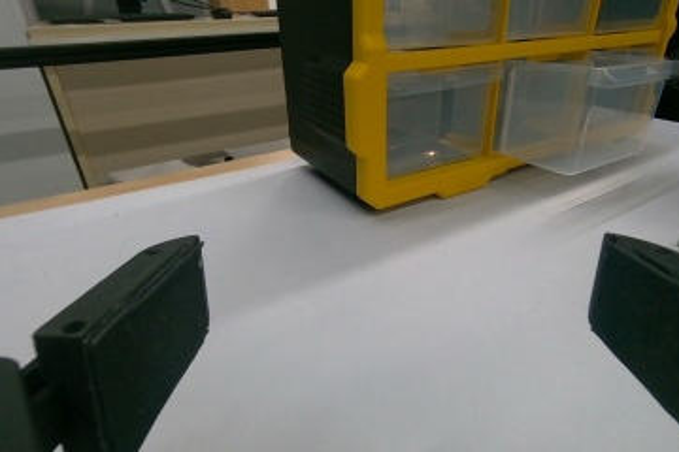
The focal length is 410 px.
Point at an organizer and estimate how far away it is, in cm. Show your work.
Position in the image: (447, 91)
Opposite edges: (287, 104), (655, 104)
Size in the image = 655 − 287 = 368 px
Physical size ≈ 31.8 cm
Depth = focal length × physical size ÷ size in the image = 410 × 31.8 ÷ 368 = 35.4 cm
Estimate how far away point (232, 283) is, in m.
0.258
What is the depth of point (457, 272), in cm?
26.2
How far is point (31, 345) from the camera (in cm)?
21.3
